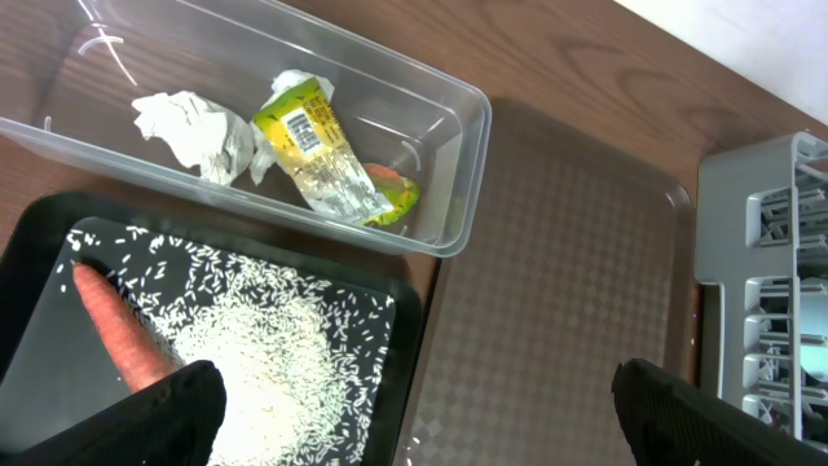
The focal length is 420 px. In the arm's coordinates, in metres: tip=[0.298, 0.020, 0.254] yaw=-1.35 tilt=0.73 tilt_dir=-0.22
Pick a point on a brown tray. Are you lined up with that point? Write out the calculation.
Brown tray: pixel (564, 291)
Where the gripper would land if it went straight down: (298, 332)
Gap right in the picture ≈ 0.263 m
Gap up in the picture ≈ 0.038 m
Picture right, in the arm's axes = (cos(yaw), sin(yaw)) = (cos(-1.35), sin(-1.35)) = (0.219, -0.976)
Picture up, in the arm's axes = (-sin(yaw), cos(yaw)) = (0.976, 0.219)
Move = gap right × picture right + gap up × picture up = 0.263 × (0.219, -0.976) + 0.038 × (0.976, 0.219) = (0.095, -0.248) m
New position = tip + move = (0.298, 0.020) + (0.095, -0.248) = (0.393, -0.228) m
Distance to move = √(0.095² + (-0.248)²) = 0.266 m
Lined up (within 0.02 m)? 0.266 ≥ 0.02, so no
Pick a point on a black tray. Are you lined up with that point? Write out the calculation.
Black tray: pixel (56, 212)
Where the gripper would land if it went straight down: (298, 332)
Gap right in the picture ≈ -0.171 m
Gap up in the picture ≈ 0.082 m
Picture right, in the arm's axes = (cos(yaw), sin(yaw)) = (cos(-1.35), sin(-1.35)) = (0.219, -0.976)
Picture up, in the arm's axes = (-sin(yaw), cos(yaw)) = (0.976, 0.219)
Move = gap right × picture right + gap up × picture up = -0.171 × (0.219, -0.976) + 0.082 × (0.976, 0.219) = (0.043, 0.185) m
New position = tip + move = (0.298, 0.020) + (0.043, 0.185) = (0.341, 0.205) m
Distance to move = √(0.043² + 0.185²) = 0.190 m
Lined up (within 0.02 m)? 0.190 ≥ 0.02, so no
